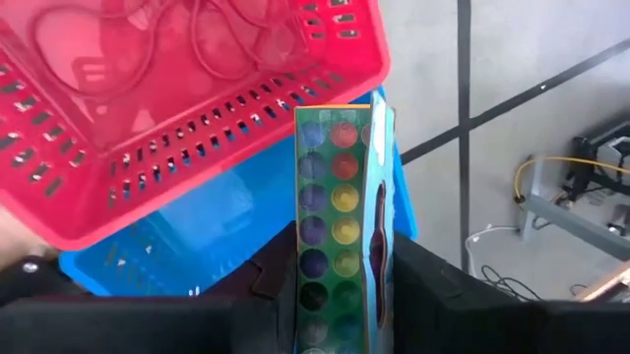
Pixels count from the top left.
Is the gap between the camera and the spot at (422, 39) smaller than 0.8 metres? Nope
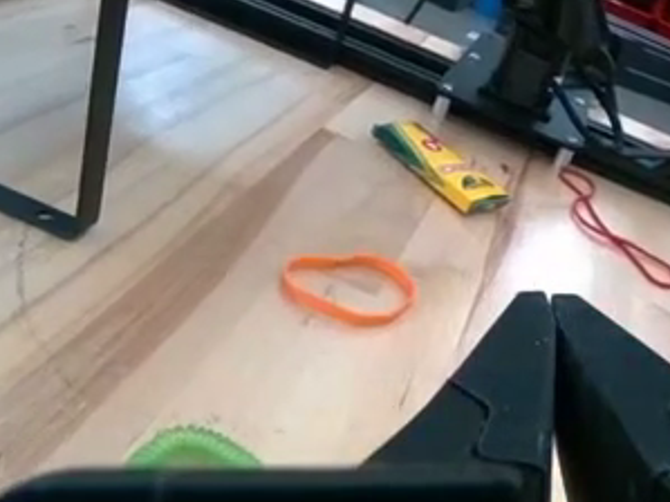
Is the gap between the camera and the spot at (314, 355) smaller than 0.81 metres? Yep
